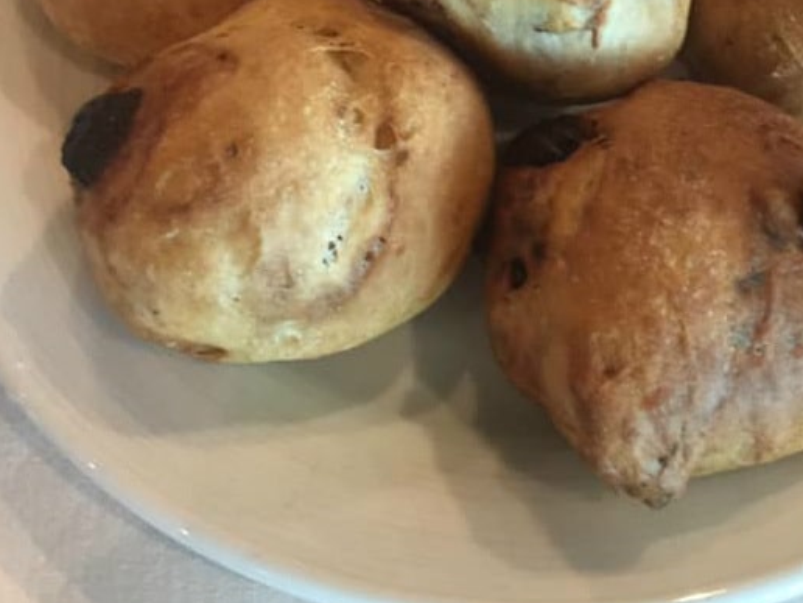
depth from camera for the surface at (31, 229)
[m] around 0.370m
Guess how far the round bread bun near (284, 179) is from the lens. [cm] around 33.0cm
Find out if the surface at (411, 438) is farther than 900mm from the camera no
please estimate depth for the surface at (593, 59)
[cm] around 35.0cm
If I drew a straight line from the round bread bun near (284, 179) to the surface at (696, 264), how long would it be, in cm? around 7.3cm
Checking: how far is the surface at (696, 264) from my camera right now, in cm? around 32.9cm
